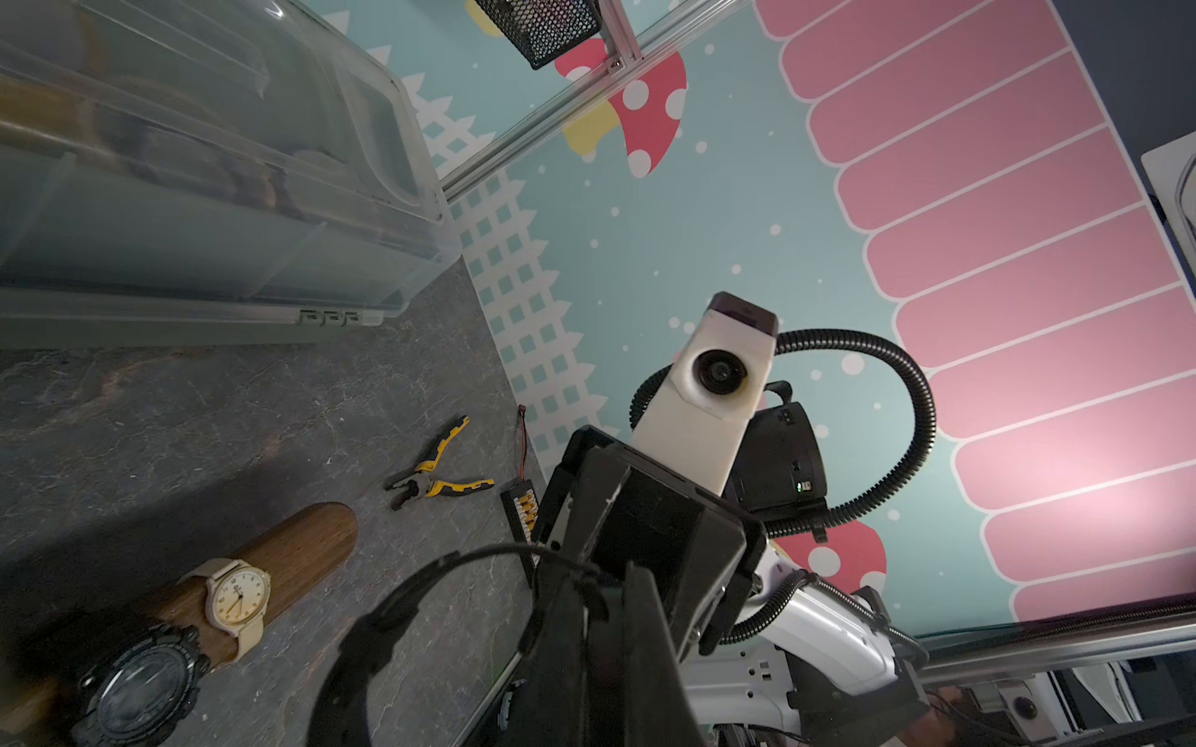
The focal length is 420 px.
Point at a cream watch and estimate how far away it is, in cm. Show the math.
Pixel: (238, 584)
Edges: (213, 559), (262, 635)
Span in the image = √((262 − 213)² + (635 − 559)²) = 90 px
Physical span ≈ 5.5 cm
Depth = focal length × physical span ÷ span in the image = 420 × 5.5 ÷ 90 = 25.7 cm
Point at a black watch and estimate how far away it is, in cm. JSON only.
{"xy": [131, 665], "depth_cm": 20.3}
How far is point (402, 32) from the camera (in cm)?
53.2
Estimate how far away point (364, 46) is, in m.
0.528
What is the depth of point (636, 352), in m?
0.756
